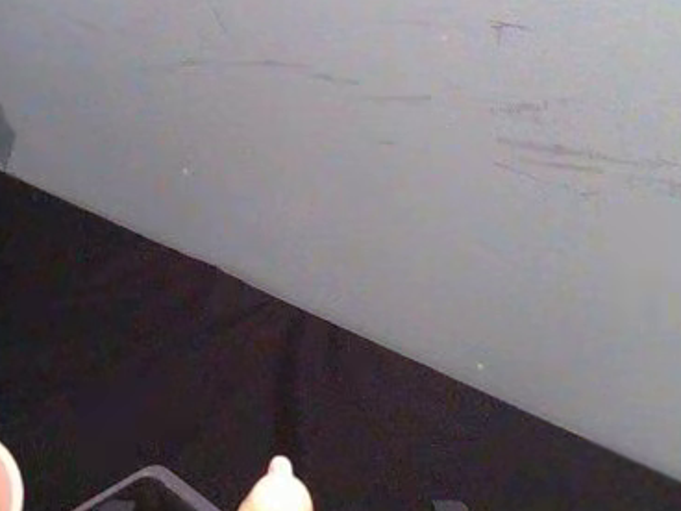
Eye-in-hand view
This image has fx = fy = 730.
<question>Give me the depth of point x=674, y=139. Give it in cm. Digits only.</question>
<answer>36.8</answer>
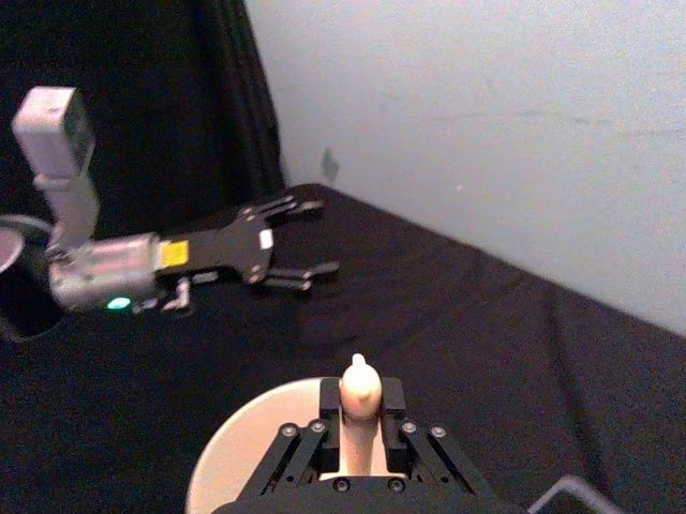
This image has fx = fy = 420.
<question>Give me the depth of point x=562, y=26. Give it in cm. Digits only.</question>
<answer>36.3</answer>
